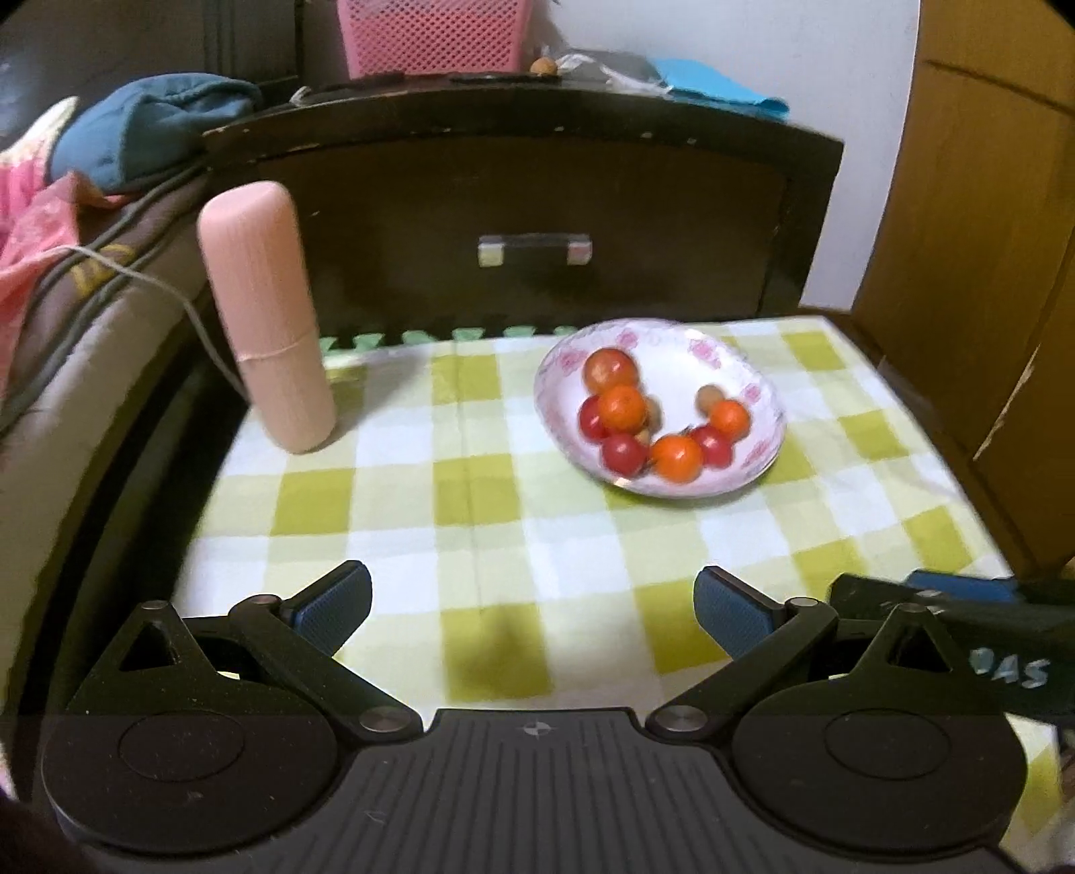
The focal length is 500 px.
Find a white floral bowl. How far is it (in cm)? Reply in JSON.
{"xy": [680, 359], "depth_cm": 40.2}
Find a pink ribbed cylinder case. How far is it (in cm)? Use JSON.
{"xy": [248, 228], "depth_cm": 21.4}
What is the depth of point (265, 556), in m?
0.281
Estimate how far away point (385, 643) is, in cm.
25.2
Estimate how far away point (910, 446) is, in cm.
35.2
